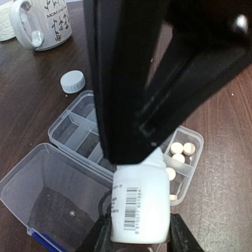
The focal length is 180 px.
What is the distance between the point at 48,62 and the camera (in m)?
0.26

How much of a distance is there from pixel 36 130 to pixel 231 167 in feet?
0.66

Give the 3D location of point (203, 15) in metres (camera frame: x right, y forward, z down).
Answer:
(0.024, 0.044, -0.035)

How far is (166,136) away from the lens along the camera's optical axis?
62mm

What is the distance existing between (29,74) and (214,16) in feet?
0.89

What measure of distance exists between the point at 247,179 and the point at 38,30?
1.136ft

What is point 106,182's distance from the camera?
0.14m

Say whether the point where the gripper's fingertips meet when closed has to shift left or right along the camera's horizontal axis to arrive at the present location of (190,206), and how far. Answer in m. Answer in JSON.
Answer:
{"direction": "right", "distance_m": 0.043}

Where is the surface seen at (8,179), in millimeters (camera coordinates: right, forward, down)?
(-117, 143, 51)

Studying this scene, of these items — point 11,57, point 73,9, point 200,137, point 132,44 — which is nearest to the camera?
point 132,44

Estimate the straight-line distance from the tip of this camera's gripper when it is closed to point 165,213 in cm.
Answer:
2.3

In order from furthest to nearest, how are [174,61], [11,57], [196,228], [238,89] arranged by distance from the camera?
[11,57]
[238,89]
[196,228]
[174,61]

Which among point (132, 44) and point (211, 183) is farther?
point (211, 183)

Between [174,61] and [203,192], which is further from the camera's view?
[203,192]

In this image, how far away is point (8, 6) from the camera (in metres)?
0.29

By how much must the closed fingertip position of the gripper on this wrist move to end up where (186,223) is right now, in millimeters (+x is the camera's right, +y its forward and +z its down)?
(38, 24, 19)

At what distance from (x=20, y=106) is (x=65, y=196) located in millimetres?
136

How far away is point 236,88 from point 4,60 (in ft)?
1.35

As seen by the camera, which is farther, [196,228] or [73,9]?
[73,9]

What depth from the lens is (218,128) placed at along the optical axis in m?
0.16

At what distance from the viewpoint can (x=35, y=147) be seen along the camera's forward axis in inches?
6.44

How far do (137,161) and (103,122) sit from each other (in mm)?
22

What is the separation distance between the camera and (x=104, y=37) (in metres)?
0.04

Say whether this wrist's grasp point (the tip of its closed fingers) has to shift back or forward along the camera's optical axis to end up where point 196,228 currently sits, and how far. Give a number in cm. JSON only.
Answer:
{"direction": "forward", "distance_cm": 2.1}

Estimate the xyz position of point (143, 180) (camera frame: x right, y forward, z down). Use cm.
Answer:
(0.8, 8.3, 2.6)

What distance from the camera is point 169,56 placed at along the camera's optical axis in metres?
0.07

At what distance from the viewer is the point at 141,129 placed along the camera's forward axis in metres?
0.06
